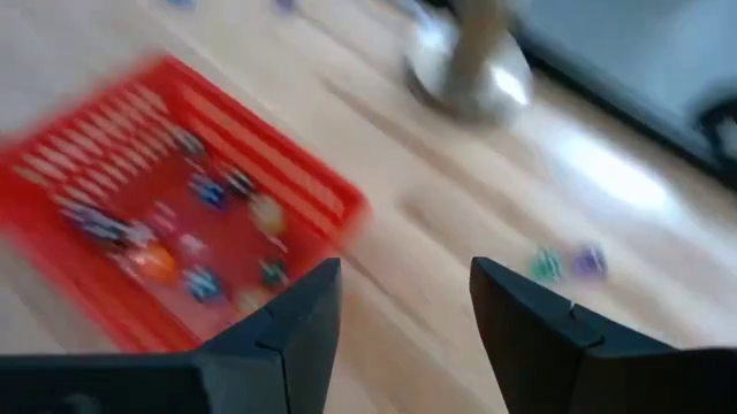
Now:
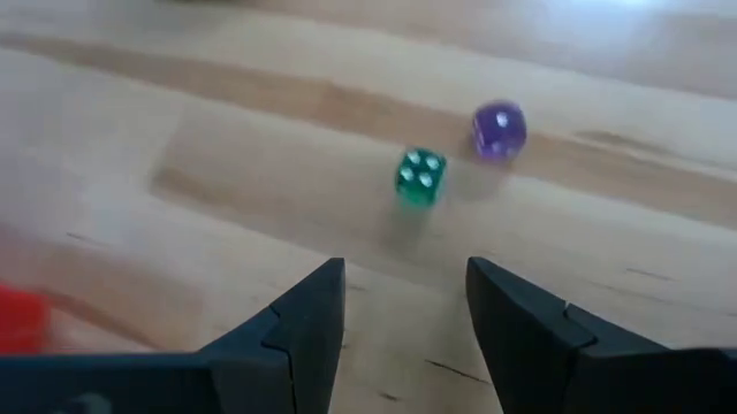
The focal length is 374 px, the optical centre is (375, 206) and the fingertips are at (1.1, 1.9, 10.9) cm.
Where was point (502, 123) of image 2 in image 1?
[593, 254]
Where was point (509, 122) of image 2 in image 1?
[596, 255]
